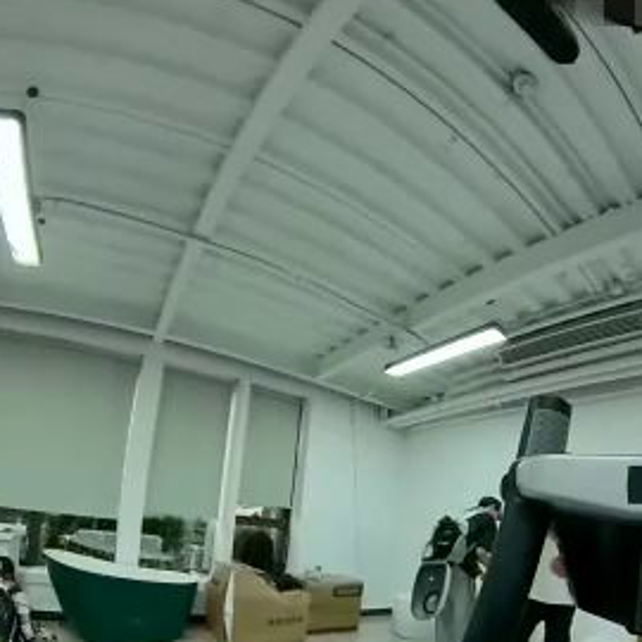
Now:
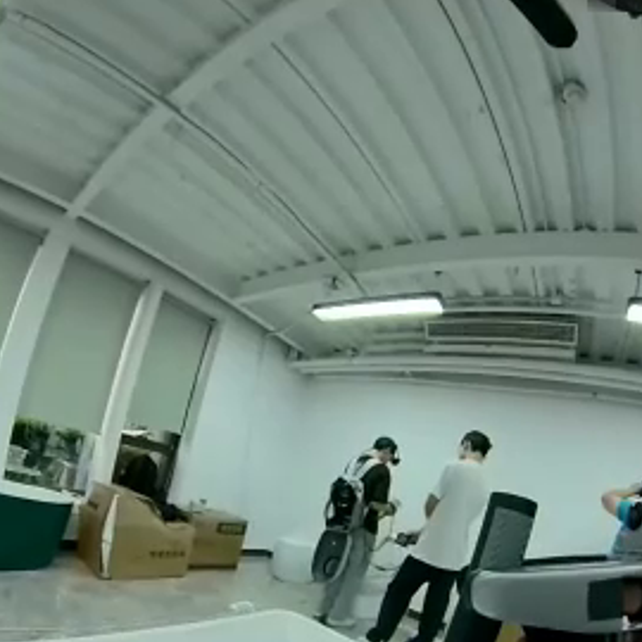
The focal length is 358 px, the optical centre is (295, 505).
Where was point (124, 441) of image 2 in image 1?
[239, 521]
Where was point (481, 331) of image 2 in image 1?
[555, 345]
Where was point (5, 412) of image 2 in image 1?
[135, 510]
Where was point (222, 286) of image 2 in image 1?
[302, 369]
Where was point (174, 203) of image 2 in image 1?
[238, 310]
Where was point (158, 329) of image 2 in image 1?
[254, 418]
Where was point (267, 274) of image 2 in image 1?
[337, 349]
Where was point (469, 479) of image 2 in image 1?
hidden
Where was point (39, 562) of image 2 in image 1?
[171, 635]
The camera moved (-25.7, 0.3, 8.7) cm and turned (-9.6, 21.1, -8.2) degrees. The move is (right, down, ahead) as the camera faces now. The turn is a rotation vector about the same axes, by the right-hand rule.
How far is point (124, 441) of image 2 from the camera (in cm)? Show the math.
Same point in image 1: (239, 521)
Lens distortion: too large to triangulate
Depth: about 313.9 cm
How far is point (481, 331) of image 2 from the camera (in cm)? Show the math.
Same point in image 1: (555, 345)
Lens distortion: too large to triangulate
Depth: about 254.9 cm
